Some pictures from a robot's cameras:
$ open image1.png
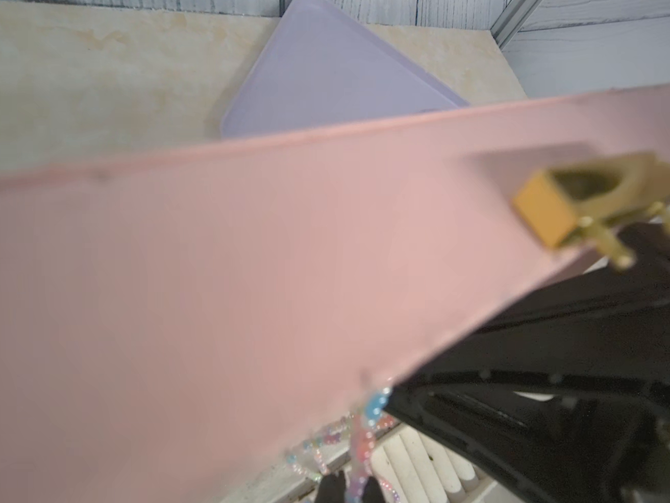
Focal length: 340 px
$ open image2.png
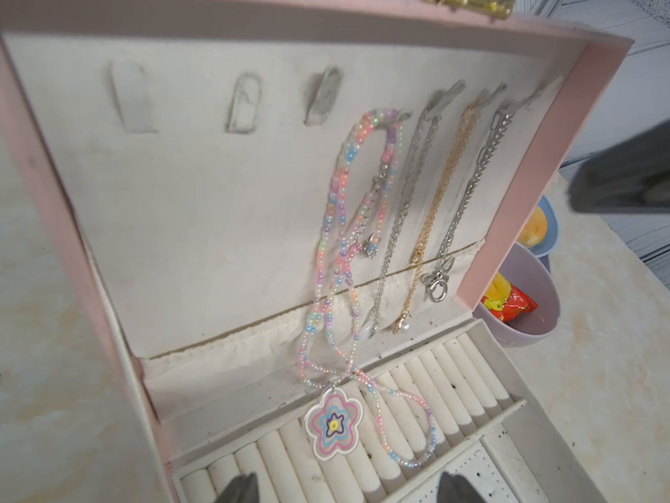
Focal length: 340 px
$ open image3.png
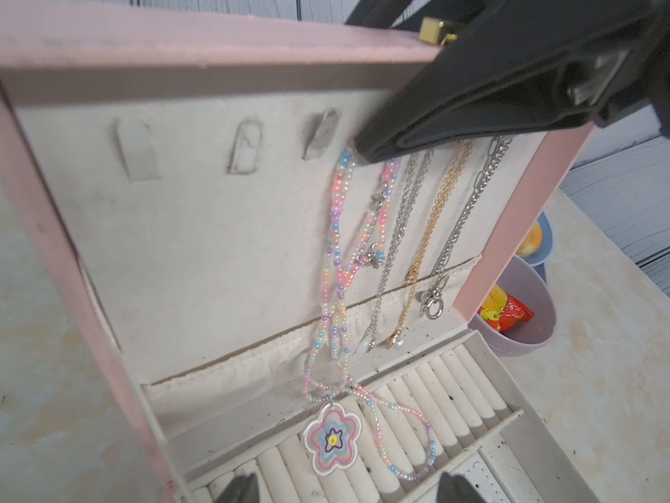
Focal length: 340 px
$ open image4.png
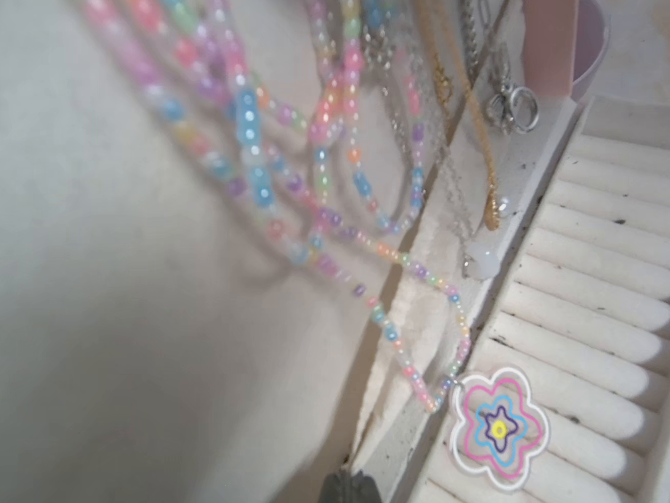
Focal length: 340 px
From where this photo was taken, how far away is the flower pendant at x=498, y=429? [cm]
13.3
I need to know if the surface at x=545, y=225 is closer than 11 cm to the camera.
Nope
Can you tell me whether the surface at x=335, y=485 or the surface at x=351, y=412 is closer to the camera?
surface at x=335, y=485
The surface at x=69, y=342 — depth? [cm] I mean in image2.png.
23.4
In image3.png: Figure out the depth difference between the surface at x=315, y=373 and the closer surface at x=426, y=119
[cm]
8.3
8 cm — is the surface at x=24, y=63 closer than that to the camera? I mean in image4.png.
Yep
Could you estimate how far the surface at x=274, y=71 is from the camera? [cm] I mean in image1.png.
37.5
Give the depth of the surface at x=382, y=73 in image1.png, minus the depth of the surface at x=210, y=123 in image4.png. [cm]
41.0
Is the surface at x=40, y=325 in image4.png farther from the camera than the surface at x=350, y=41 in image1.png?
Nope
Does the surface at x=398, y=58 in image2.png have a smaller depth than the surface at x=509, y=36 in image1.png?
Yep
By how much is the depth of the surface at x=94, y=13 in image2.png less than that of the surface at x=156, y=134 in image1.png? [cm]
21.8
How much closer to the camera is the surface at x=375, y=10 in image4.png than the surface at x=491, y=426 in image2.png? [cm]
13.7
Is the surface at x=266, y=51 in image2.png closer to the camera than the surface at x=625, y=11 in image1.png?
Yep
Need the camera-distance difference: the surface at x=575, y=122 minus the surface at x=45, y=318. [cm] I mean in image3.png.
-13.2
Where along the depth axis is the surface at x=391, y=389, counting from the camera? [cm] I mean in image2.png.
20.8
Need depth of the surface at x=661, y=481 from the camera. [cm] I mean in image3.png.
32.8
